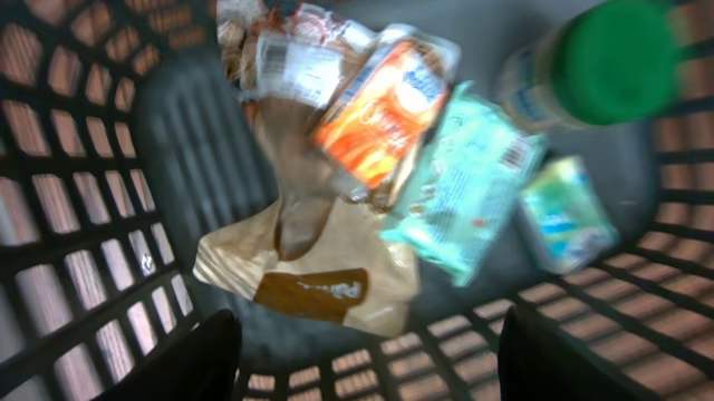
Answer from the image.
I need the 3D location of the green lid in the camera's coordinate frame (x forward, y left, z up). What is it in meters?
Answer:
[0.191, -0.137, 0.077]
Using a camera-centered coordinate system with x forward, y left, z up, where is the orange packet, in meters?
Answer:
[0.211, -0.014, 0.052]
